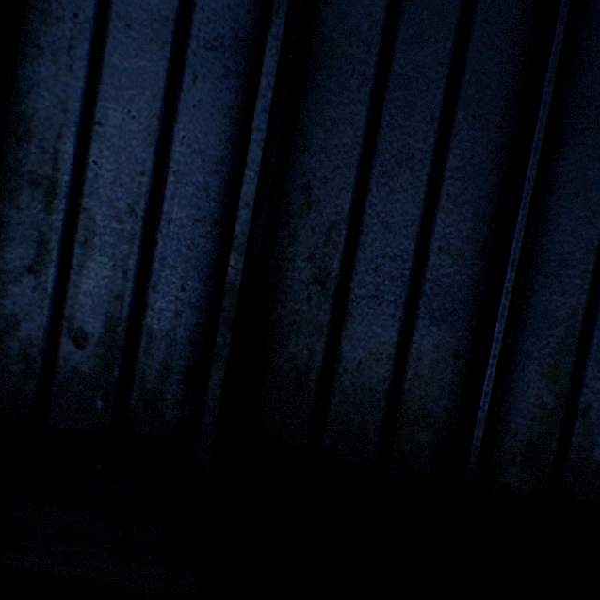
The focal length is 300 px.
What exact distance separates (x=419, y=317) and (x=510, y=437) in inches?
35.1

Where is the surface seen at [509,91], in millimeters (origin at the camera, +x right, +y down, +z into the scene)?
(1167, -1161, 1682)

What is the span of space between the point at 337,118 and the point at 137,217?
1.22 m

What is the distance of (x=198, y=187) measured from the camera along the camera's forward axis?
5.40 feet

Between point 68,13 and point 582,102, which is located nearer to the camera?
point 68,13

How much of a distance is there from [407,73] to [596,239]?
1.43 metres

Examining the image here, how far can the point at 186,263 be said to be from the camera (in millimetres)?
1659

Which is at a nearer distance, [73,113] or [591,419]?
[73,113]

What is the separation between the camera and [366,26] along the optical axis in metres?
1.64

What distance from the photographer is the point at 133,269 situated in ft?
5.42

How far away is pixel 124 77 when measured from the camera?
5.28ft

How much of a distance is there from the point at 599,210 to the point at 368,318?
1462mm

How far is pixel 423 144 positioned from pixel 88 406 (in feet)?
7.75

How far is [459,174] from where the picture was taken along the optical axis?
5.55 feet

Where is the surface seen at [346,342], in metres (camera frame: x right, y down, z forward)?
(0.26, 0.24, 1.71)

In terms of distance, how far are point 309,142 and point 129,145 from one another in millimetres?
973

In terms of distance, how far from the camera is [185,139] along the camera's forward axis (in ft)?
5.36

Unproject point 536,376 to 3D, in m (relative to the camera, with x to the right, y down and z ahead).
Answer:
(1.37, 0.44, 1.75)

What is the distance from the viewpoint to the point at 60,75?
5.24 feet

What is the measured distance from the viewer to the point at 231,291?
5.10ft
